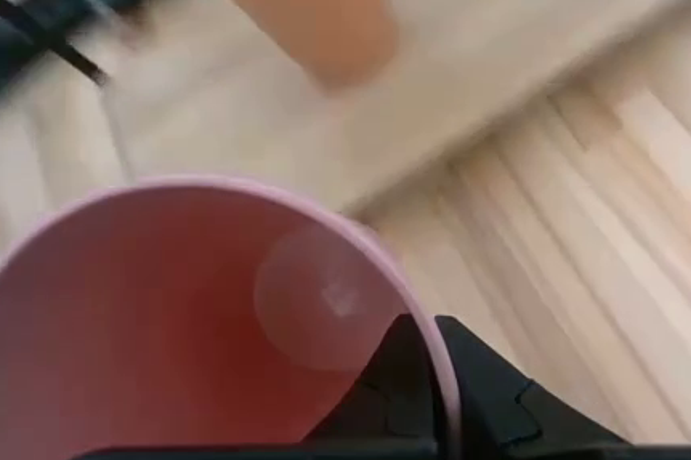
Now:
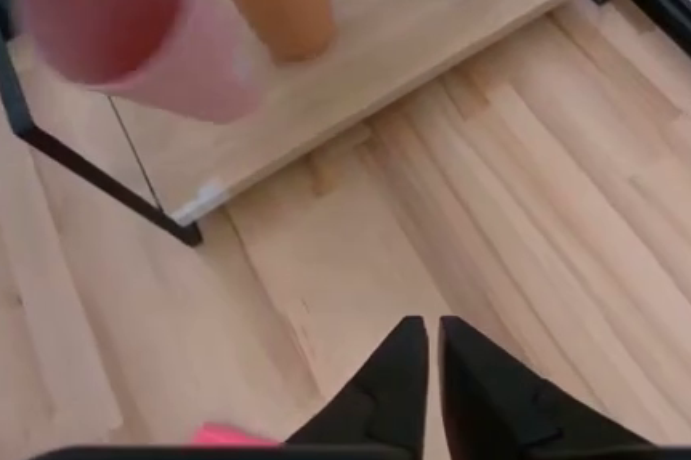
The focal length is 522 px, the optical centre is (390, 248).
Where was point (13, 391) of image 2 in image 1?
out of view
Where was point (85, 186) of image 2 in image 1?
hidden
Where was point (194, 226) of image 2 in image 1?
hidden
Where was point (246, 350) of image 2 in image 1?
out of view
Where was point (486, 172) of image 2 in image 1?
[620, 230]
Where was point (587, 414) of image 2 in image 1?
on the gripper
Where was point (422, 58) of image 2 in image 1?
[521, 69]
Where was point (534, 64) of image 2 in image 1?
out of view
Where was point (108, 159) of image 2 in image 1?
hidden
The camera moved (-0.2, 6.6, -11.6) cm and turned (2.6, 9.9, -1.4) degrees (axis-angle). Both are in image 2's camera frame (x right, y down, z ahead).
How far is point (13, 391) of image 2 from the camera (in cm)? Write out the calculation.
In image 1: out of view, so can't triangulate
Depth by eye: about 40.4 cm
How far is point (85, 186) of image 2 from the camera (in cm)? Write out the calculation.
In image 1: hidden, so can't triangulate
Depth by eye: about 45.6 cm
